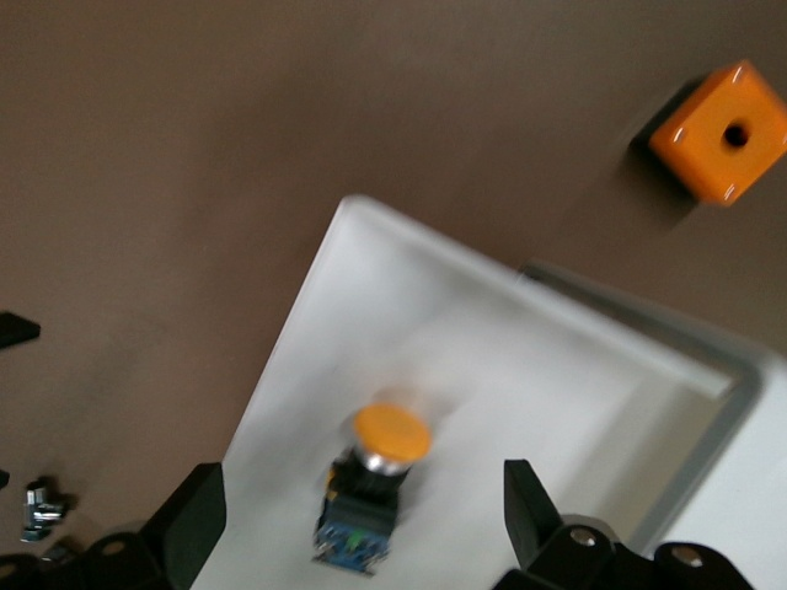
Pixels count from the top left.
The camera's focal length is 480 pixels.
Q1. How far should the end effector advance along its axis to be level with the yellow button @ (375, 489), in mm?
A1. 65 mm

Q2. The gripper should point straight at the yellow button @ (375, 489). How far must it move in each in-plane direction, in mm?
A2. right: 1 mm, down: 43 mm

